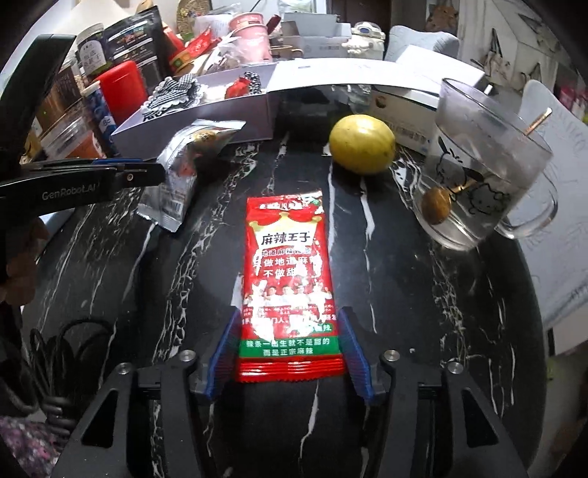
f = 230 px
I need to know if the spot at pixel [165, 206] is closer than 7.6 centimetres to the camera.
No

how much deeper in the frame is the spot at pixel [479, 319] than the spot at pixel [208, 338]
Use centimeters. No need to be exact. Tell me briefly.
Roughly 3 centimetres.

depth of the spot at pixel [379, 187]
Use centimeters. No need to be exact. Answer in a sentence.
It's about 19 centimetres away.

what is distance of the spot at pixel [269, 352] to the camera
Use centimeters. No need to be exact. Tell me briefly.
Roughly 11 centimetres from the viewpoint.

